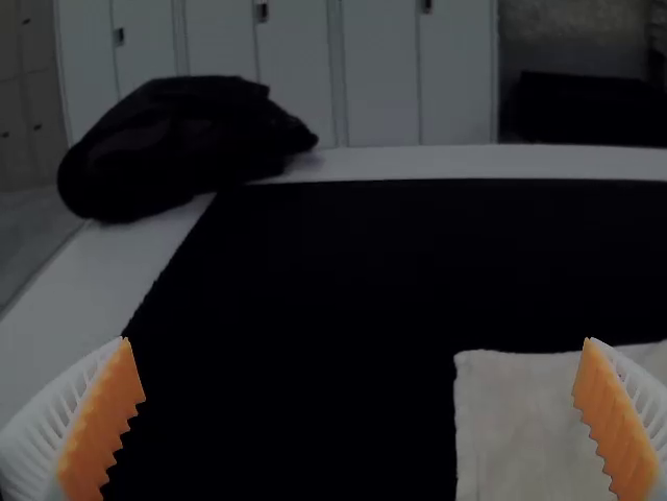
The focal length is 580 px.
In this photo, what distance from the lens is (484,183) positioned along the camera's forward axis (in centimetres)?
86.4

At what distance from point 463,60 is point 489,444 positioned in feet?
10.797

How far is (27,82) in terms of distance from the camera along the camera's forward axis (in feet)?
11.035

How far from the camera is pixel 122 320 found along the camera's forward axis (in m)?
0.551

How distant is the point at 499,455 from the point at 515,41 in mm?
3811

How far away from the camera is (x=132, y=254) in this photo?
70.7 centimetres

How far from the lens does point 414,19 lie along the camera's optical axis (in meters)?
3.197

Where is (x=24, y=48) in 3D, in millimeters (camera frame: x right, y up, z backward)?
(-2518, 1572, -3229)

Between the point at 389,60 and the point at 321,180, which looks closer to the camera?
the point at 321,180

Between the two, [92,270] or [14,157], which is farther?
[14,157]

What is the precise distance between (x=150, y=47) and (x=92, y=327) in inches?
129.04

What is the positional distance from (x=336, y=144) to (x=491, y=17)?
1297mm

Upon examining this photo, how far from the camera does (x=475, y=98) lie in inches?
135.42

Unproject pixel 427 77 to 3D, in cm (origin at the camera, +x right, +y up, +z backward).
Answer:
(39.5, 112.7, -337.8)

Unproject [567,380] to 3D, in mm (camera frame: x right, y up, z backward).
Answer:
(162, -95, -423)

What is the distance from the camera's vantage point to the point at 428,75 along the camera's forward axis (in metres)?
3.373

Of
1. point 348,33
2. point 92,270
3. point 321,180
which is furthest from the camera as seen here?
point 348,33

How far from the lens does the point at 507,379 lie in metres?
0.431

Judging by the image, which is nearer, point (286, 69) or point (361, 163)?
point (361, 163)

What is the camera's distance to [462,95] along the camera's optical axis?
3431 mm

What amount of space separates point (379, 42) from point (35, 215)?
263.4cm

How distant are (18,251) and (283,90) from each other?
197.1 cm

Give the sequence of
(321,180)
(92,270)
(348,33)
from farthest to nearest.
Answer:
(348,33) → (321,180) → (92,270)
